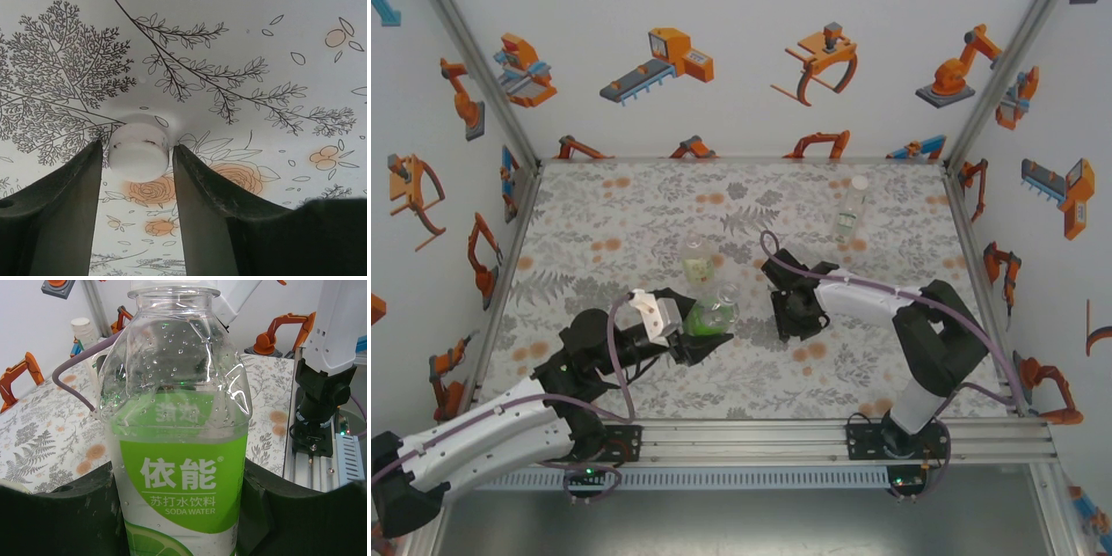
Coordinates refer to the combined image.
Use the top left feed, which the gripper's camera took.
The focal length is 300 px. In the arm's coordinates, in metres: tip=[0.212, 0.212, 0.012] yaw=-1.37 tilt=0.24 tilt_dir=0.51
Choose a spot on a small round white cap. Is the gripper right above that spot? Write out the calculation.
Small round white cap: at (138, 150)
Going straight down, the gripper lands at: (136, 148)
Error right in the picture ≈ 0.002 m
Error up in the picture ≈ 0.011 m
Picture right, in the arm's axes = (cos(yaw), sin(yaw)) = (cos(-1.37), sin(-1.37)) = (0.199, -0.980)
Picture up, in the arm's axes = (-sin(yaw), cos(yaw)) = (0.980, 0.199)
Move = error right × picture right + error up × picture up = 0.002 × (0.199, -0.980) + 0.011 × (0.980, 0.199) = (0.011, 0.000) m
New position = tip + move = (0.212, 0.212) + (0.011, 0.000) = (0.223, 0.212) m
Distance to move = √(0.011² + 0.000²) = 0.011 m
Lined up (within 0.02 m)? 0.011 < 0.02, so yes
